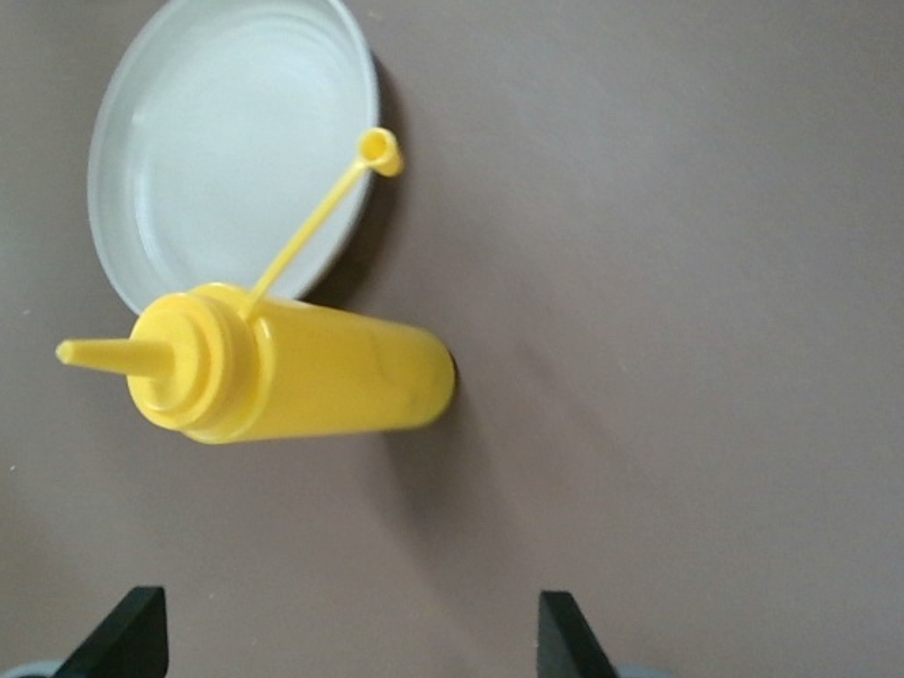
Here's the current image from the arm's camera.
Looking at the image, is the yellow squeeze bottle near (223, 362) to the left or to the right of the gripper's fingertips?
left
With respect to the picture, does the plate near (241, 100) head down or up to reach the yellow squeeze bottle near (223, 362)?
down
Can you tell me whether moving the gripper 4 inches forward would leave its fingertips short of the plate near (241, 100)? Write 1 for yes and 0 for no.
1
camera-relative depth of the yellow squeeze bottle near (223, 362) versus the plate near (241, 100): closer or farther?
closer
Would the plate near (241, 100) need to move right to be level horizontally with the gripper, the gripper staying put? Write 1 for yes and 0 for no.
1
